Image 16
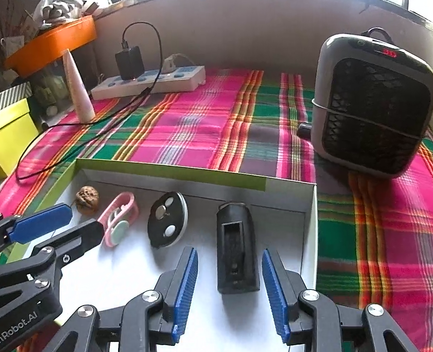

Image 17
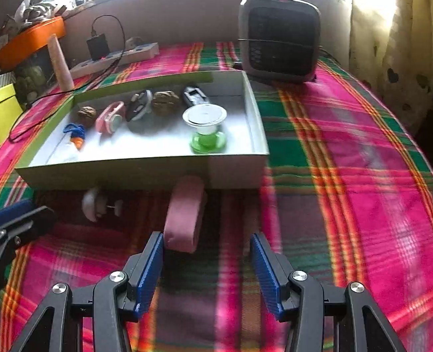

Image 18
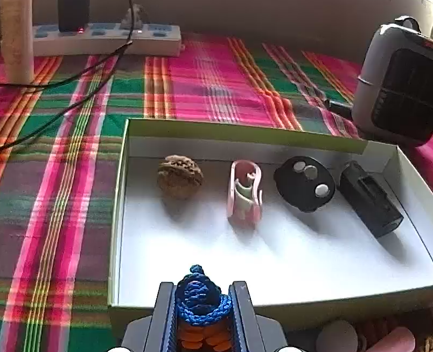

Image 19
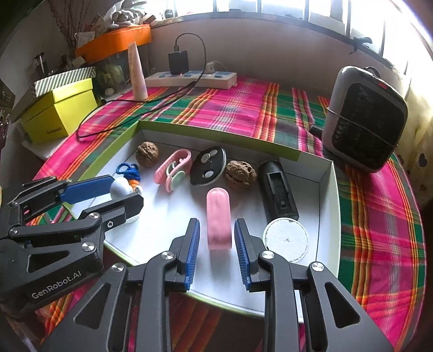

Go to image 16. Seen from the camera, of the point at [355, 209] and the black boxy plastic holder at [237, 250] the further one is the point at [355, 209].
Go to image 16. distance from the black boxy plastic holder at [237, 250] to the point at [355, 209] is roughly 119 mm
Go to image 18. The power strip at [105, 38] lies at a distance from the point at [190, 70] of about 123 mm.
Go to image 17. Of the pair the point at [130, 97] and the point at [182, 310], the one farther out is the point at [130, 97].
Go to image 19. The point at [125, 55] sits 350 mm from the camera.
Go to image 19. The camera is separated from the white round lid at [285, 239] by 98 mm.
